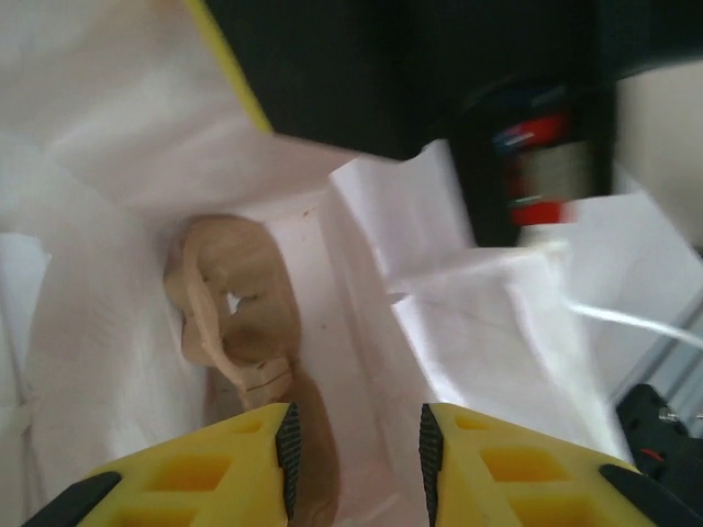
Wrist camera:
Q: I want to know how far the brown pulp cup carrier seen at (x=235, y=306) is from the camera. (in inches) Round it.
A: 13 inches
Q: Depth reading at pixel (x=350, y=298), in inches? Round it.
A: 14 inches
Q: Depth estimate for pixel (x=377, y=382), please. (in inches) Round it.
A: 13 inches
Q: Would you say pixel (x=681, y=160) is behind pixel (x=352, y=436), depth-wise, from the camera's view? Yes or no?
A: Yes
Q: Of pixel (x=478, y=206) and pixel (x=651, y=378), which sits deeper in the scene?
A: Pixel (x=651, y=378)
Q: is pixel (x=225, y=288) closer than 10 inches to the camera
Yes or no?
A: No
Q: What's the straight distance from the brown pulp cup carrier seen at (x=235, y=306) over to pixel (x=352, y=436), in inches? Round it.
A: 5 inches
Q: Could you tell me how far apart pixel (x=478, y=206) and pixel (x=651, y=378) really are, in inches? Round it.
A: 18 inches
